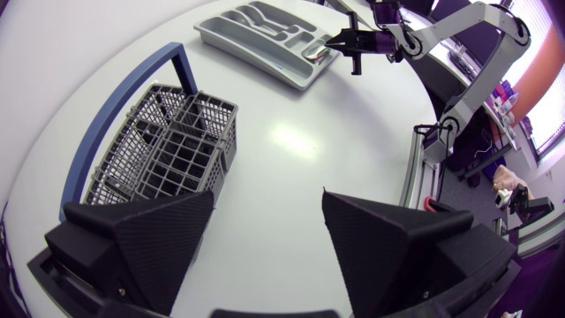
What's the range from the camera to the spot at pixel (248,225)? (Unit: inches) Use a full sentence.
Measured from the camera, the spot at pixel (248,225) is 11.6 inches away.
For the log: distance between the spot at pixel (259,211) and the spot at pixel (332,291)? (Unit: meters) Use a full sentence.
Measured point to point, the spot at pixel (259,211) and the spot at pixel (332,291) are 0.188 meters apart.
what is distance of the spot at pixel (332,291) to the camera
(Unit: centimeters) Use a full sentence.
From where the picture was taken, the spot at pixel (332,291) is about 25.5 centimeters away.
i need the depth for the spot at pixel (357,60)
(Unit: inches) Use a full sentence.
The range from the camera to the spot at pixel (357,60) is 16.6 inches.
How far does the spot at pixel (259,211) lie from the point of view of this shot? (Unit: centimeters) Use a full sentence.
Looking through the camera, the spot at pixel (259,211) is about 30.9 centimeters away.
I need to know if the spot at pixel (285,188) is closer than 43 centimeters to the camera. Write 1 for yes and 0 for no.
1
